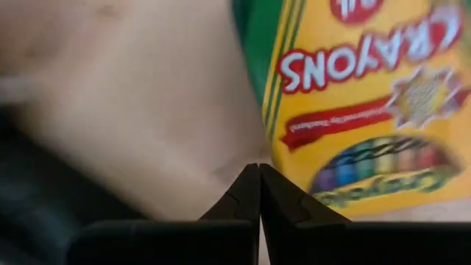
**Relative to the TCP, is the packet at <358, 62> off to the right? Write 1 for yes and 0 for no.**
1

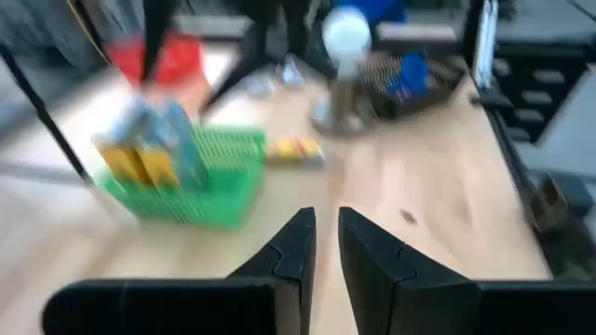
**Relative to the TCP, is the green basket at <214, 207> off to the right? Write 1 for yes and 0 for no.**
0

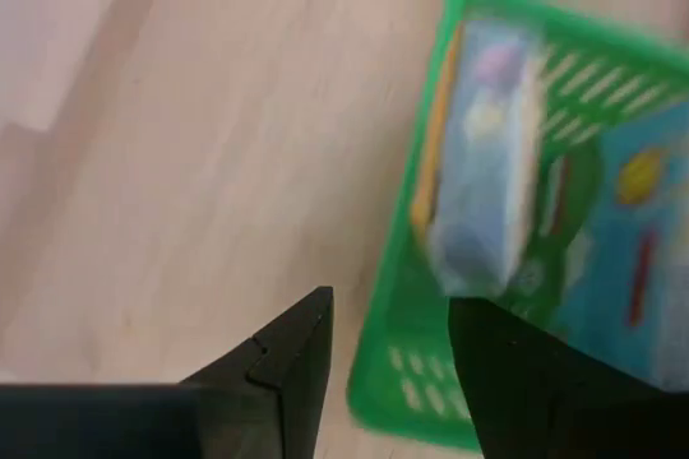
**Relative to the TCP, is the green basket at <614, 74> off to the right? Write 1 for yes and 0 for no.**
1

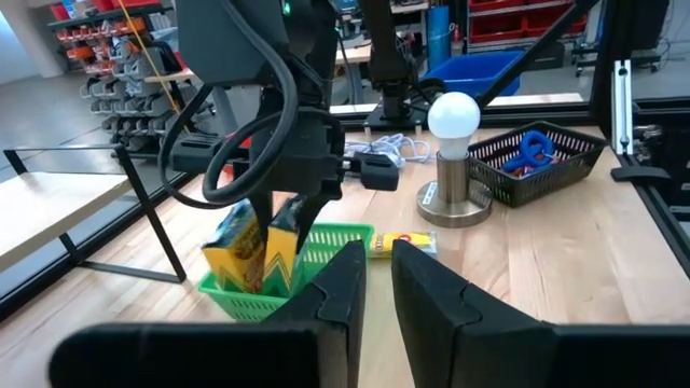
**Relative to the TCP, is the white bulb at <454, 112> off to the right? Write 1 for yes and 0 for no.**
1

